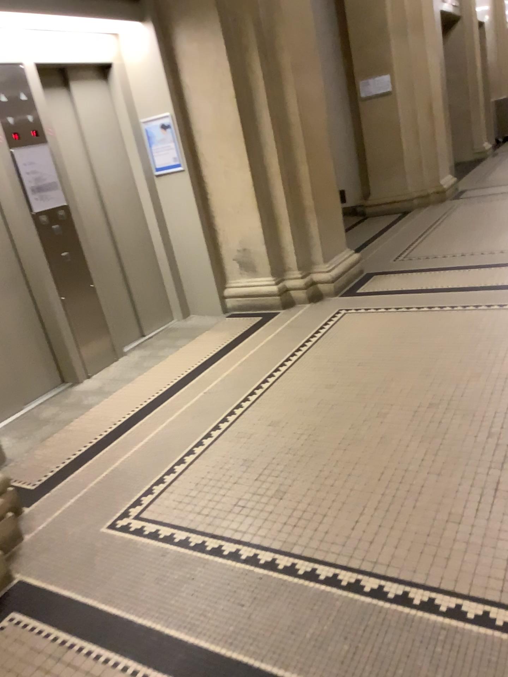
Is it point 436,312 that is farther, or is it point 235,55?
point 235,55

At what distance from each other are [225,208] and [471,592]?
12.1 feet

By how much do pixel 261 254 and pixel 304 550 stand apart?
3162 mm

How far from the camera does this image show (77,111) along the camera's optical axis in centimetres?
430

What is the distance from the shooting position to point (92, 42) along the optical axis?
4.24 meters

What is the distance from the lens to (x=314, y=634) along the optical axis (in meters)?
1.66

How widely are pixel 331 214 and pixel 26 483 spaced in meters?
3.34

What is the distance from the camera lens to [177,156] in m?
4.66

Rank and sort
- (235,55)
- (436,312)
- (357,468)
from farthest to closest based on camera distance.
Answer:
1. (235,55)
2. (436,312)
3. (357,468)

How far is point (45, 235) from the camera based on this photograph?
3.88 metres

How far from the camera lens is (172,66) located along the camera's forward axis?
4.47 m

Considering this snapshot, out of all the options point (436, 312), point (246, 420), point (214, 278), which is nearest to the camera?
point (246, 420)

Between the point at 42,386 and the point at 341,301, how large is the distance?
240cm

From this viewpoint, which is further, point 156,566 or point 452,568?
point 156,566

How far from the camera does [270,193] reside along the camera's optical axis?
15.4 feet

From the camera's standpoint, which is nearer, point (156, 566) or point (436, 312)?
point (156, 566)

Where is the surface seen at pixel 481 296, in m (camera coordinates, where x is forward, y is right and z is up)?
(4.03, 1.65, 0.25)

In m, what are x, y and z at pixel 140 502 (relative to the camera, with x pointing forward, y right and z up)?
(2.50, -0.50, -0.77)

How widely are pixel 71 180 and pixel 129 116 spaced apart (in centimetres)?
83

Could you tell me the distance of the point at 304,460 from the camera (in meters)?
2.55

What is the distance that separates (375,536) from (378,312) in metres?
2.43

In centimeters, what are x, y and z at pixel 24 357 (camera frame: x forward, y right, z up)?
(391, -161, -18)

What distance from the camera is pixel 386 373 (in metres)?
3.19
